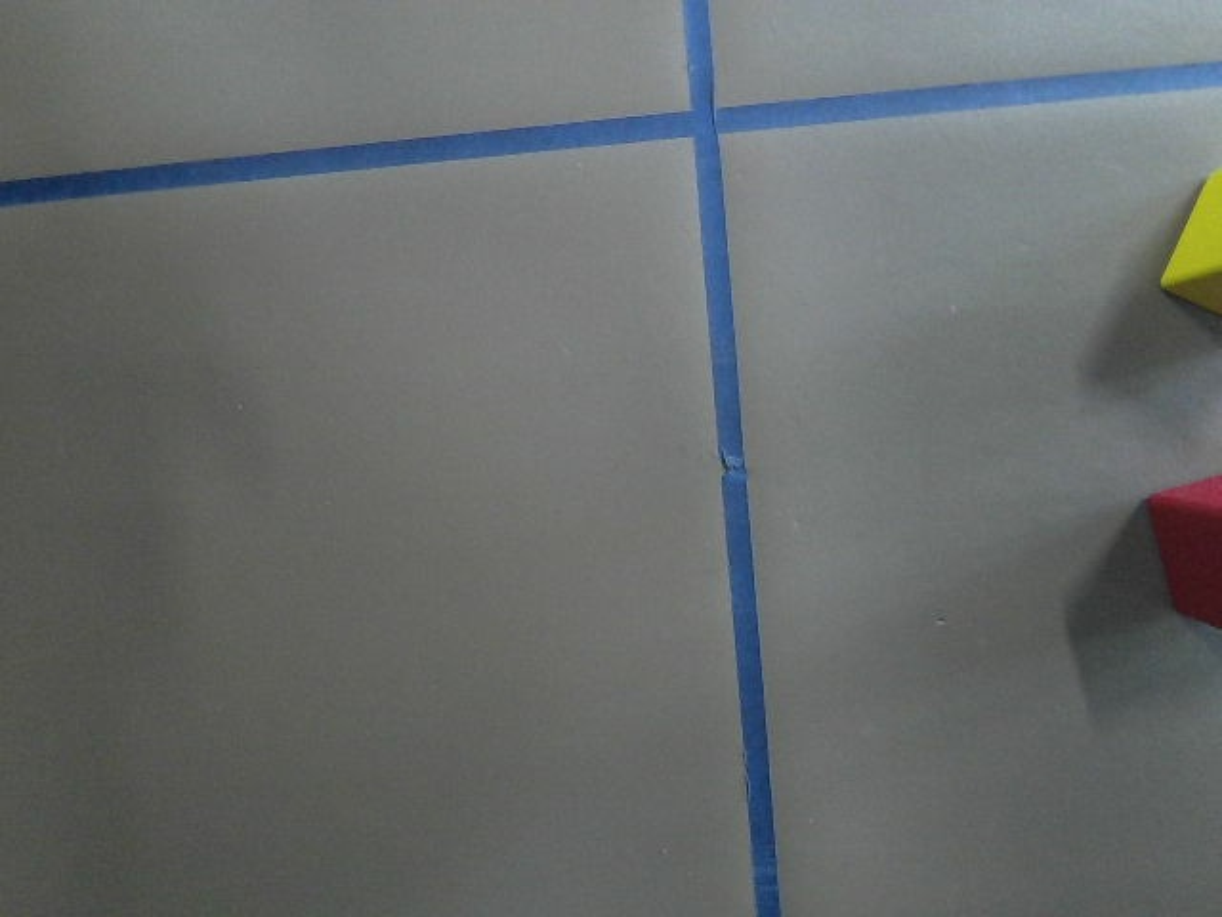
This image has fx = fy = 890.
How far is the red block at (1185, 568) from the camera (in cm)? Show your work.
Real span ≈ 5.0 cm
Opposite edges: (1185, 486), (1185, 614)
Span in the image = 614 - 486 = 128 px
Depth = focal length · real span / span in the image = 890 · 5.0 / 128 = 34.8 cm
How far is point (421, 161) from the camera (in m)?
0.348
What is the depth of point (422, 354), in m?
0.352
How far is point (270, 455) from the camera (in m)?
0.356
